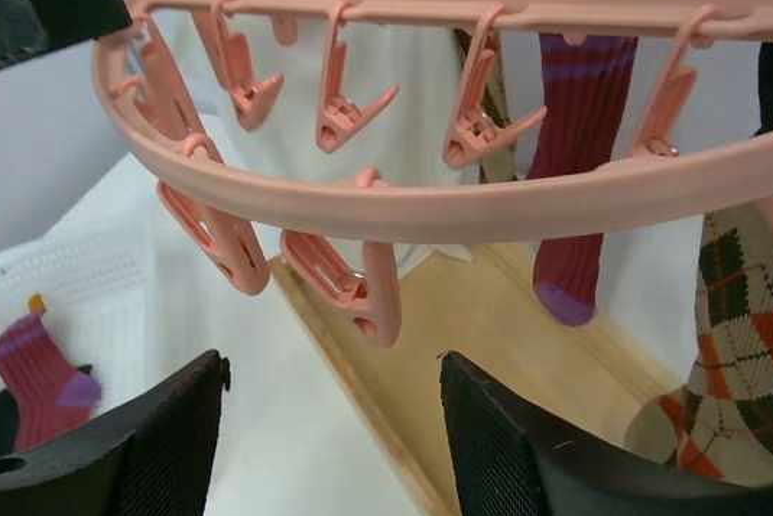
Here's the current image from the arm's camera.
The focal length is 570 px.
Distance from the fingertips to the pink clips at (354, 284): 4.8 cm.
